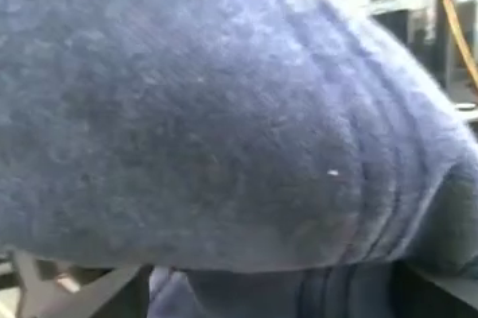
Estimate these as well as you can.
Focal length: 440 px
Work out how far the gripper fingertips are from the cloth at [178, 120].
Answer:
From the end effector fingertips to the cloth at [178, 120] it is 2.2 inches.
